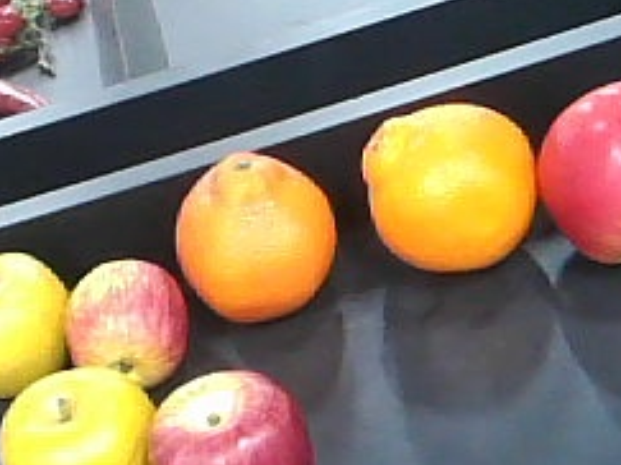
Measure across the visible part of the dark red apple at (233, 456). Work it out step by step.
True span: about 7.6 cm
Opposite edges: (149, 456), (313, 456)
Span in pixels = 313 - 149 = 164 px
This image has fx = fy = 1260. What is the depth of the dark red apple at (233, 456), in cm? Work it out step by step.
Depth = focal length * true span / span in pixels = 1260 * 7.6 / 164 = 58.4 cm
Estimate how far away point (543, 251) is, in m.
0.722
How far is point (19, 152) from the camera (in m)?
0.827
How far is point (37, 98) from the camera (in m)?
0.955
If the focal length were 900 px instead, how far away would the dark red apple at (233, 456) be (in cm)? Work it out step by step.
Depth = focal length * true span / span in pixels = 900 * 7.6 / 164 = 41.7 cm
